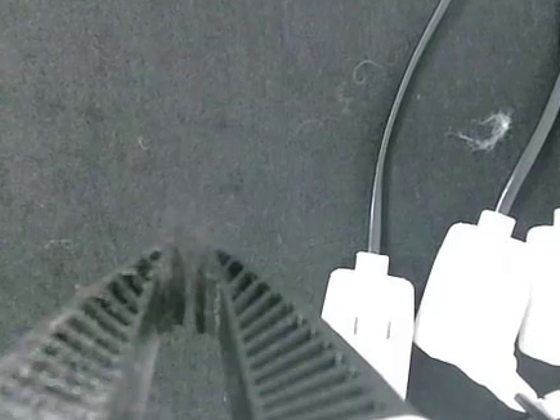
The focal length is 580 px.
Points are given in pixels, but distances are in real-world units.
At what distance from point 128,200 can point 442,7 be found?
0.468 ft

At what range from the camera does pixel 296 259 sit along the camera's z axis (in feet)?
0.75

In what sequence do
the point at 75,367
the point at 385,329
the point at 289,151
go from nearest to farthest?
the point at 75,367 < the point at 385,329 < the point at 289,151

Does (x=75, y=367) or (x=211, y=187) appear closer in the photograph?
(x=75, y=367)

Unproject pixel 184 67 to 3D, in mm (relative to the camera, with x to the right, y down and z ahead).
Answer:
(-37, -55, 222)

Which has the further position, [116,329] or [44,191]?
[44,191]

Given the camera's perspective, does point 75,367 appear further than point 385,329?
No

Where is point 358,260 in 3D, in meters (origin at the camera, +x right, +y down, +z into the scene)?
(0.029, 0.019, 0.224)

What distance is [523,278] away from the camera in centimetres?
22.0

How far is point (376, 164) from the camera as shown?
0.754 feet

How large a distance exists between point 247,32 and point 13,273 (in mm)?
129

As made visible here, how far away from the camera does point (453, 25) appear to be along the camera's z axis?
0.23 meters

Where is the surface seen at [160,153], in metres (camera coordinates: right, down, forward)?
(-0.046, -0.022, 0.222)

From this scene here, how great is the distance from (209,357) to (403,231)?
8.8 cm

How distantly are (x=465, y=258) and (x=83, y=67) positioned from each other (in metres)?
0.16

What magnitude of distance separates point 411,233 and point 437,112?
0.05 metres

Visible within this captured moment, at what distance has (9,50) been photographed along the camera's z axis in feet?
0.71

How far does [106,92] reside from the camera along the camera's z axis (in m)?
0.22

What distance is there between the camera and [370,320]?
0.21 meters

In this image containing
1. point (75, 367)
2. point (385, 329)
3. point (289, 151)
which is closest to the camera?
point (75, 367)

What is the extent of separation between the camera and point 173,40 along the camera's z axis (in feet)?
0.73

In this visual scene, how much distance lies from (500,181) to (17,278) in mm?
189

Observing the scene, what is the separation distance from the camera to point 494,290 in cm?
21.6
